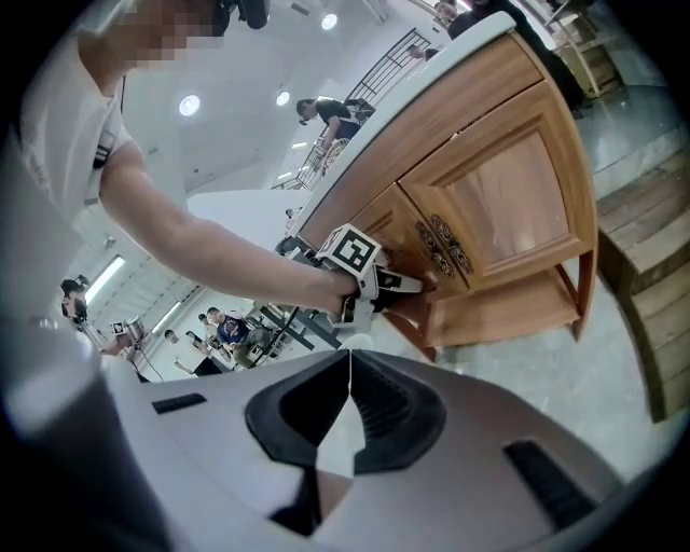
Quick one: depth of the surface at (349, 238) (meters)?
around 0.25 meters
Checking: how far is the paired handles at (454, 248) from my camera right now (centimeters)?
around 27 centimeters
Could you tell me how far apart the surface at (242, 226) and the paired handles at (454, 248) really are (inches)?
around 160 inches
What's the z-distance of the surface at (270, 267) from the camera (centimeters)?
around 23 centimeters
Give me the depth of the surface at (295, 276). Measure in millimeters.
around 238 millimeters
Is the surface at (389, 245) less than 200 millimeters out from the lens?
nope
